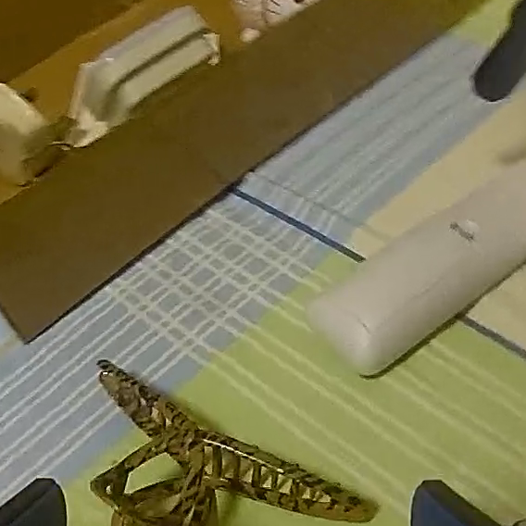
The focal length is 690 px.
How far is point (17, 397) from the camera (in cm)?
26.7
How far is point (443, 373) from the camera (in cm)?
24.0
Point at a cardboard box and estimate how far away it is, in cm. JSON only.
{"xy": [51, 242], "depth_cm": 26.4}
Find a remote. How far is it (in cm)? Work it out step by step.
Pixel: (406, 292)
Opposite edges: (430, 216), (486, 292)
Apparent size = √((486 - 430)² + (292 - 216)²) = 94 px
True size ≈ 3.6 cm
Distance from the camera = focal length × true size / apparent size = 690 × 3.6 / 94 = 26.4 cm
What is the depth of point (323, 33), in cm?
30.2
